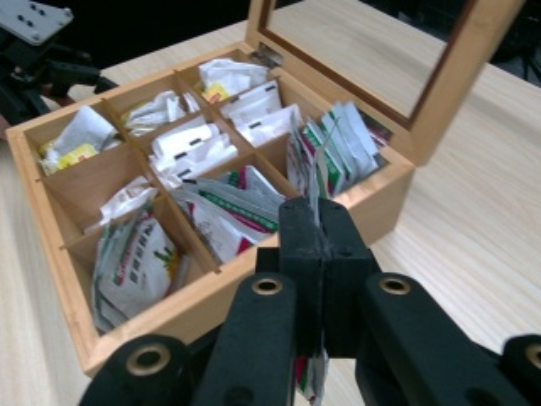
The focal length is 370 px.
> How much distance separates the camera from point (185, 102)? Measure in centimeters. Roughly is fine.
34
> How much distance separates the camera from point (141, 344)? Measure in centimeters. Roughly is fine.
6
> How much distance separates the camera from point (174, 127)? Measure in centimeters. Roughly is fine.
30
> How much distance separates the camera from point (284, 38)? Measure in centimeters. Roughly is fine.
34
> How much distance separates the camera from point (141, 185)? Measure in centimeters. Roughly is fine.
30
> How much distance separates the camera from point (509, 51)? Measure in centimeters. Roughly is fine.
162
